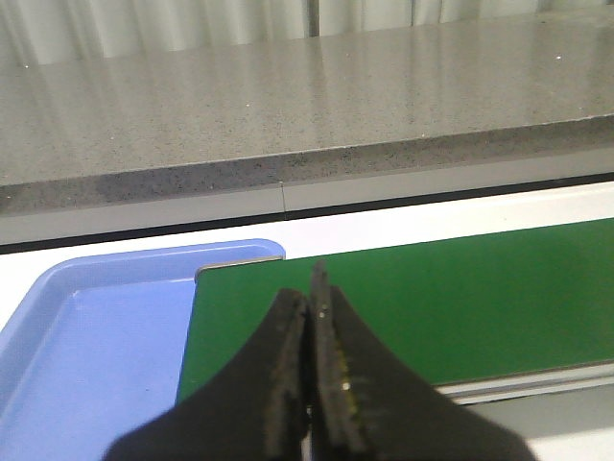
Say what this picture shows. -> A dark, blurry gripper is in front of a flat green surface like a conveyor belt, with a blue tray on the left and a speckled stone-like counter behind.
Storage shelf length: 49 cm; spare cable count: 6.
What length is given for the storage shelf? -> The storage shelf's length is given as 49 cm.
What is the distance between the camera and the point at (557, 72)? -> 29.0 inches
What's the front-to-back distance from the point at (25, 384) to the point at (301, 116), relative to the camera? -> 10.2 inches
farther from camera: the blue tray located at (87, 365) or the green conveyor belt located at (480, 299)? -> the blue tray
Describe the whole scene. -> A blue tray sits at the left, beside a long, flat green surface that looks like a conveyor belt with a metallic edge. Behind them are a pale strip and a speckled grey-brown countertop, with light panels at the very top. A dark, out-of-focus gripper reaches up from the bottom of the view.
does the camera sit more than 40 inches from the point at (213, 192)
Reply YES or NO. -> NO
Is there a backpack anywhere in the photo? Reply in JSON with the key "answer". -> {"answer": "no"}
